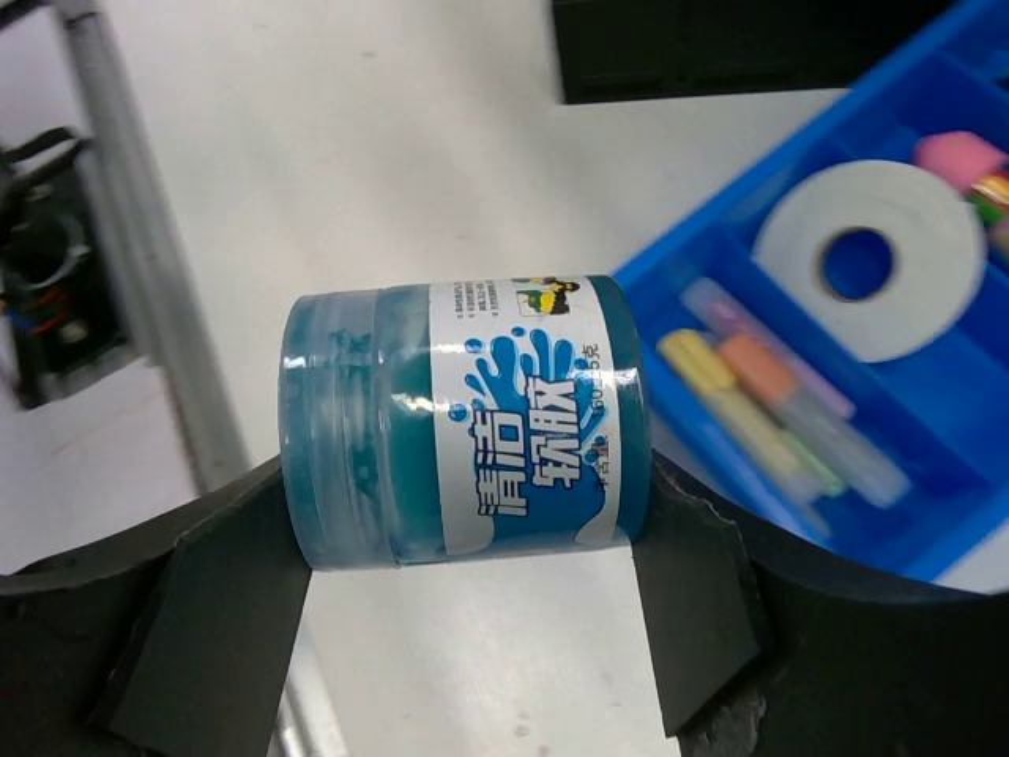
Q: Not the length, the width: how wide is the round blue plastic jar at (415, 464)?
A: approx. 69 mm
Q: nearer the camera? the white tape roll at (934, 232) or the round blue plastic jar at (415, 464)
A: the round blue plastic jar
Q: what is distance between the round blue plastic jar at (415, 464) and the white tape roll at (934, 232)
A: approx. 318 mm
